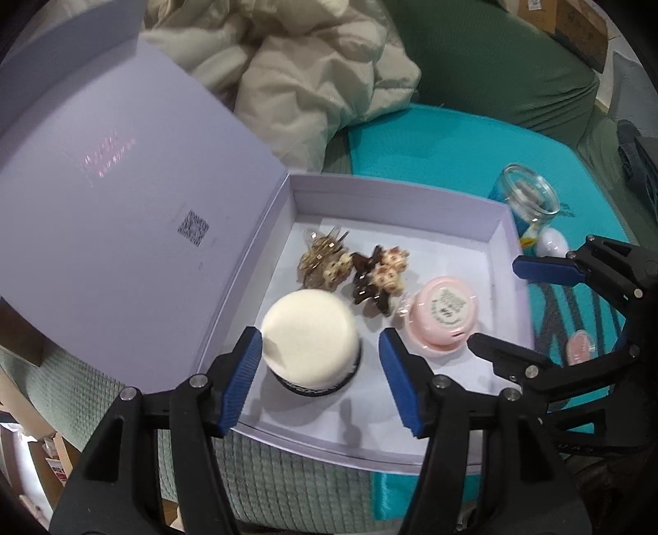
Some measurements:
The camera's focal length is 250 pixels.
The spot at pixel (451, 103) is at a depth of 44.7 cm.
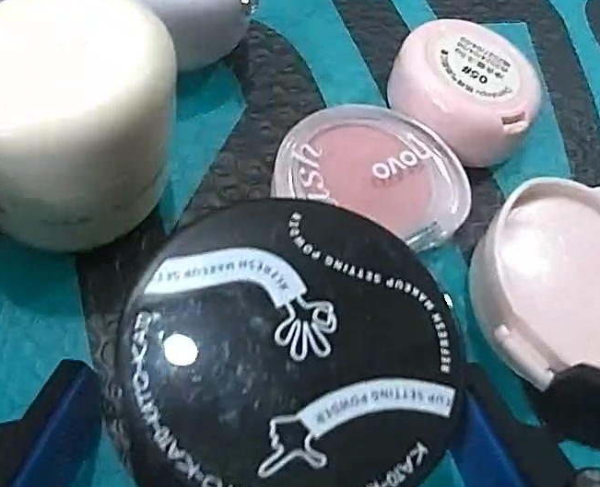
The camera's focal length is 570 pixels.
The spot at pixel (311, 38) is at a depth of 18.5 cm.
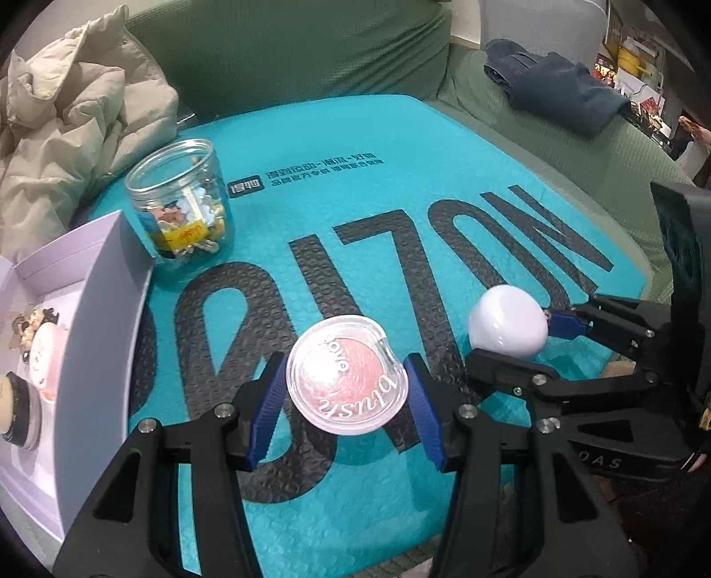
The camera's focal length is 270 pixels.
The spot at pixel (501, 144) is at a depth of 43.8 cm.
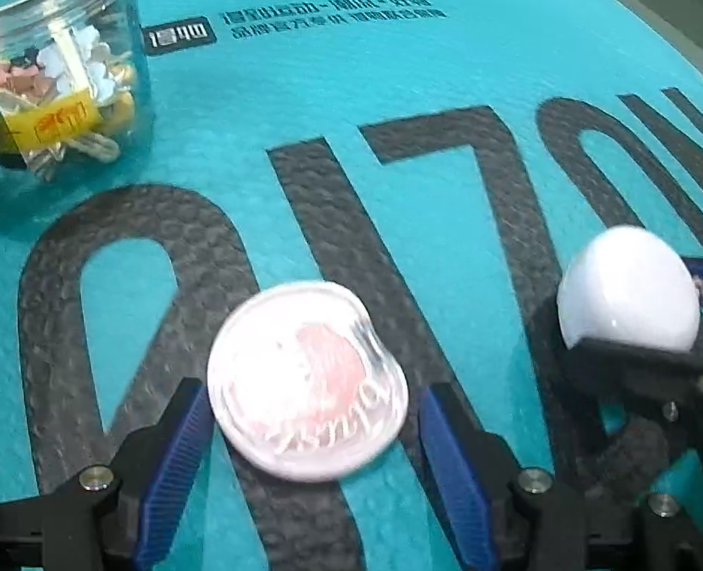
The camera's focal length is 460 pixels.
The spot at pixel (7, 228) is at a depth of 13.6 cm.
